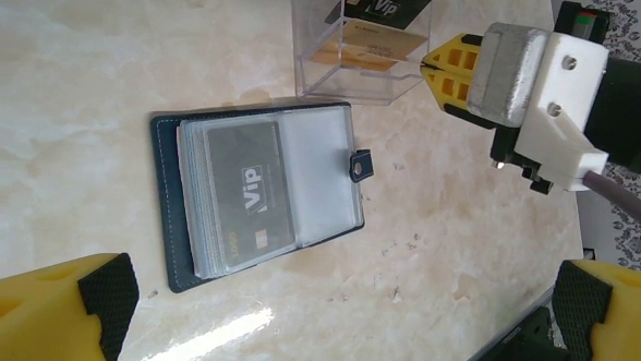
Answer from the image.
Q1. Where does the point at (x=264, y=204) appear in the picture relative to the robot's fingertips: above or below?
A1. above

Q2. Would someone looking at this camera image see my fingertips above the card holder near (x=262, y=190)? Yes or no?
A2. no

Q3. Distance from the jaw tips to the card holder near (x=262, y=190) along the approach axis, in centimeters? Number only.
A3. 16.5

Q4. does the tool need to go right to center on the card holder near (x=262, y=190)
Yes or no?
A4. no

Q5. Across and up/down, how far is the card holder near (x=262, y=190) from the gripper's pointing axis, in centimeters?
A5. left 5.4 / down 9.3

